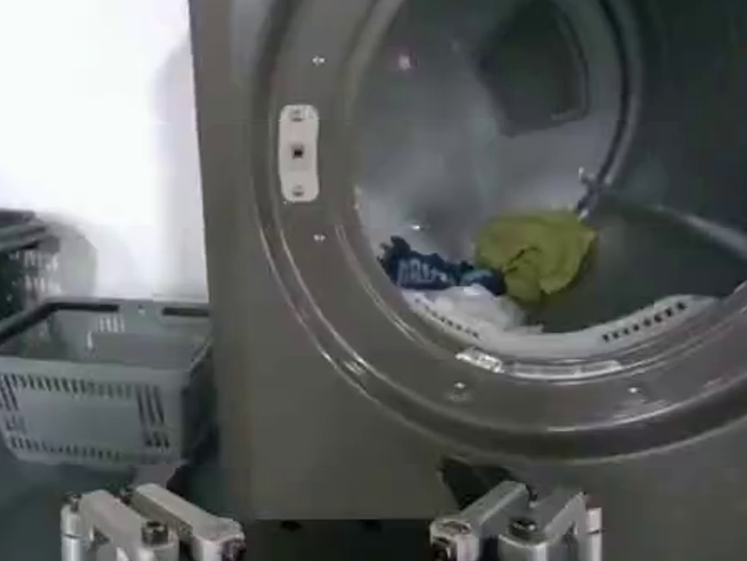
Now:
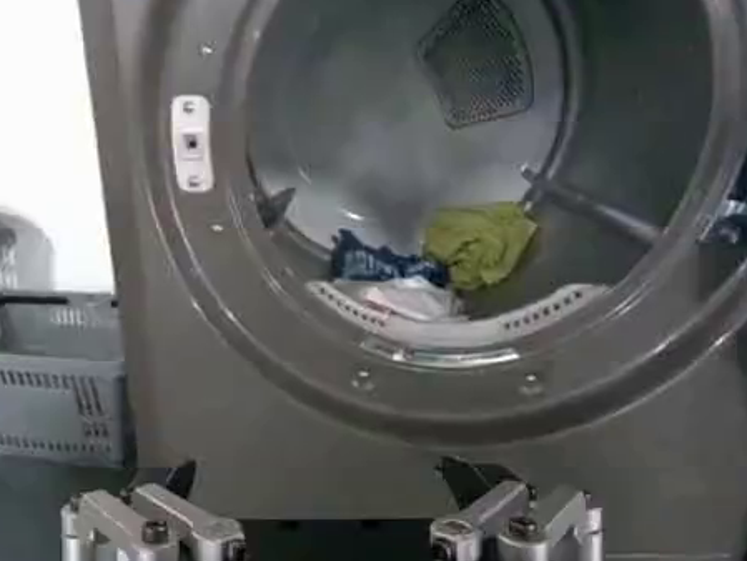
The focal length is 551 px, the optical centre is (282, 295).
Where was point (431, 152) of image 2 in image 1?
[484, 159]
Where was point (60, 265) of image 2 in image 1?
[103, 272]
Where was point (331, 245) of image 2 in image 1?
[381, 252]
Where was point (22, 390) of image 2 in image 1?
[84, 399]
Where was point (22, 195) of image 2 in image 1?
[67, 202]
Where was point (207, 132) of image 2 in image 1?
[315, 142]
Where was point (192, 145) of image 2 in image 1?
[297, 155]
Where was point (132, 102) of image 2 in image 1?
[241, 111]
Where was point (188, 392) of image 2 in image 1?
[282, 404]
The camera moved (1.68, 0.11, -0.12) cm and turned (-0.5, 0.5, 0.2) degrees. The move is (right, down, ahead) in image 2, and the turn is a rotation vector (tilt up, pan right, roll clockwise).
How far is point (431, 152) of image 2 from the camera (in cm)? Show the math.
In image 1: (484, 159)
Lens distortion: small
Corrected for the turn = (484, 159) rotated by (0.5, -0.5, -0.2) degrees = (479, 154)
Disparity in x = 479 - 431 = 48 px
Pixels from centre = 479 - 282 = 197 px
Depth = (focal length * move right - pixels from centre * move ahead) / disparity = (551 * 1.68 - 197 * (-0.12)) / 48 = (925.68 - (-23.64)) / 48 = 949.32 / 48 = 19.8 cm
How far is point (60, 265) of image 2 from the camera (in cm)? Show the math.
In image 1: (103, 272)
Lens distortion: small
Corrected for the turn = (103, 272) rotated by (0.5, -0.5, -0.2) degrees = (98, 268)
Disparity in x = 98 - 60 = 38 px
Pixels from centre = 98 - 282 = -184 px
Depth = (focal length * move right - pixels from centre * move ahead) / disparity = (551 * 1.68 - (-184) * (-0.12)) / 38 = (925.68 - 22.08) / 38 = 903.6 / 38 = 23.8 cm
